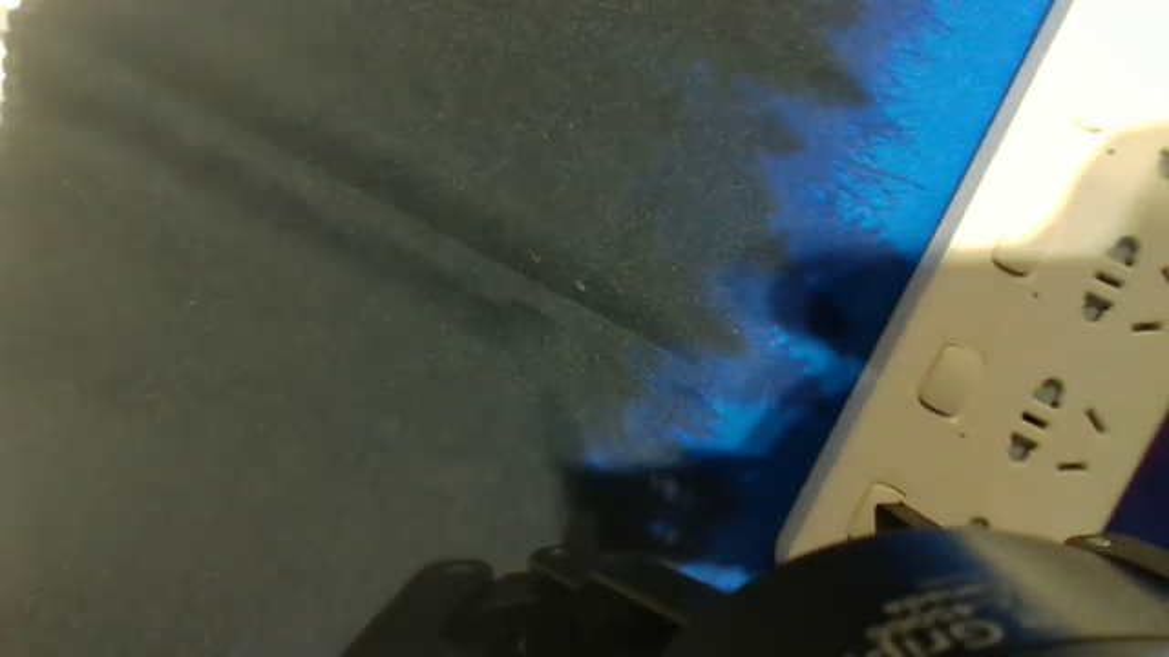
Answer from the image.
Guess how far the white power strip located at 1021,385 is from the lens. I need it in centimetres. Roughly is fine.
22 centimeters.
